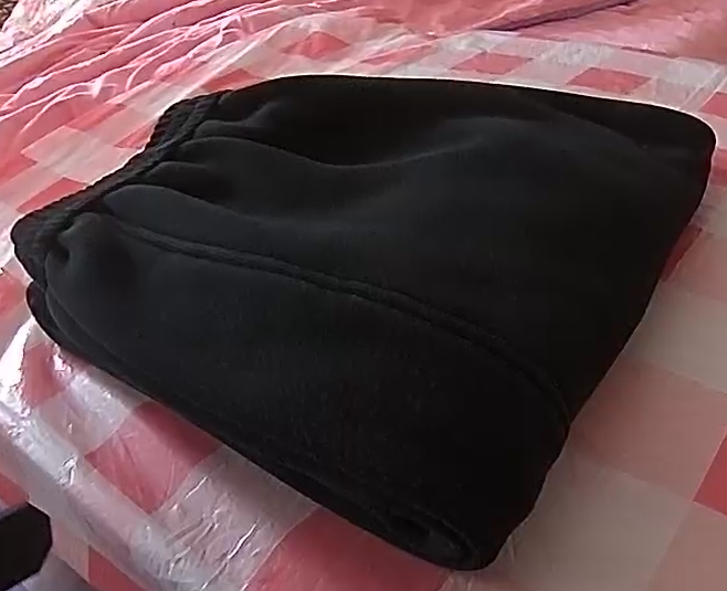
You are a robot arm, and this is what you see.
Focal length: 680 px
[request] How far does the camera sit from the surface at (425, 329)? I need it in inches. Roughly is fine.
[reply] 9
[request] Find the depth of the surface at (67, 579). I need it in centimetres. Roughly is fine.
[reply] 35
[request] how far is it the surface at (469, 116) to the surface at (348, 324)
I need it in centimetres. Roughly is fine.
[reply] 19
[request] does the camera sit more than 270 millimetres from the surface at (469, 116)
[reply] Yes
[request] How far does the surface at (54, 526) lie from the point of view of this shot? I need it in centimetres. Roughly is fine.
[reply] 32
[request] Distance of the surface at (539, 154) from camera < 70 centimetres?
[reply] Yes
